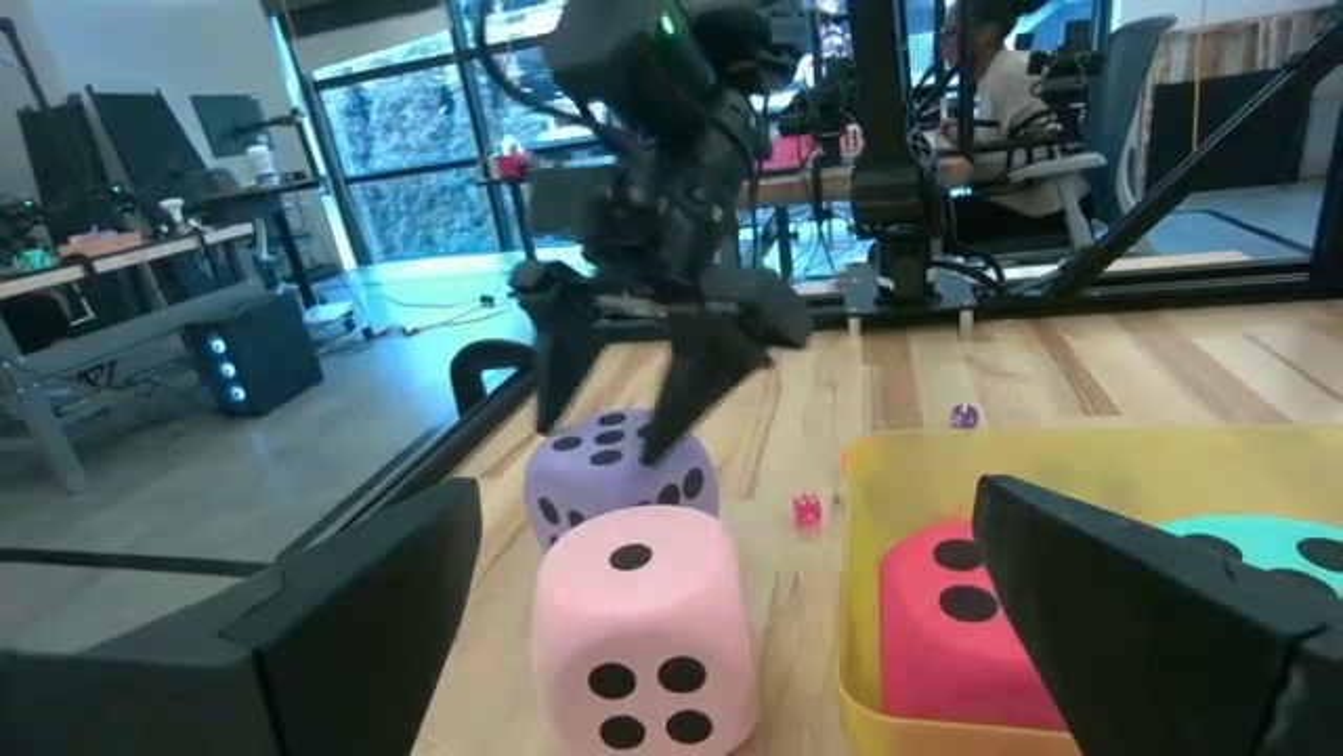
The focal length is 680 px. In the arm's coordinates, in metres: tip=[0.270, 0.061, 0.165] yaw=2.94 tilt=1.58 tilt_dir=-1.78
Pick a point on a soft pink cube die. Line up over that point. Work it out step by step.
Soft pink cube die: at (638, 610)
Going straight down, the gripper lands: below the image
Gap right in the image ≈ -0.039 m
Gap up in the image ≈ 0.110 m
Image right, in the arm's axes = (cos(yaw), sin(yaw)) = (cos(2.94), sin(2.94)) = (-0.980, 0.200)
Image up, in the arm's axes = (-sin(yaw), cos(yaw)) = (-0.200, -0.980)
Move = gap right × image right + gap up × image up = -0.039 × (-0.980, 0.200) + 0.110 × (-0.200, -0.980) = (0.016, -0.116) m
Target = tip + move = (0.270, 0.061) + (0.016, -0.116) = (0.286, -0.055) m
Distance to move = √(0.016² + (-0.116)²) = 0.117 m
Lined up before the move (within 0.02 m)? 0.117 ≥ 0.02, so no
